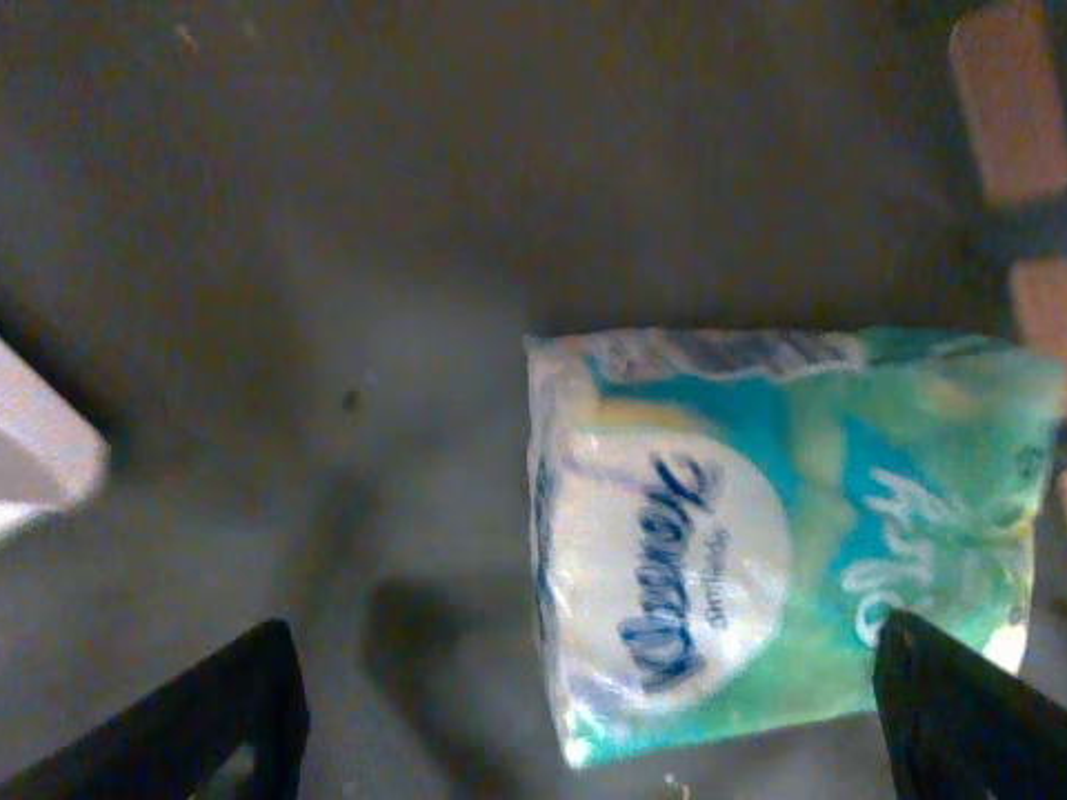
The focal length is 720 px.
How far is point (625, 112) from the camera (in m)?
0.106
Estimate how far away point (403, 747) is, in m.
0.113
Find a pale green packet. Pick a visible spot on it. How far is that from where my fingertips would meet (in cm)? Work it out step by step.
Where the fingertips would meet: pixel (585, 656), depth ≈ 9.5 cm
Pale green packet: pixel (792, 476), depth ≈ 8.9 cm
Ahead = object depth - fingertip depth = 8.9 - 9.5 = -0.6 cm
Right of the fingertips ≈ 2.6 cm
Down from the fingertips ≈ -2.4 cm
Distance = sqrt(ahead^2 + right^2 + down^2) = sqrt((-0.6)^2 + 2.6^2 + (-2.4)^2) = 3.6 cm
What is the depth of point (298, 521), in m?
0.104
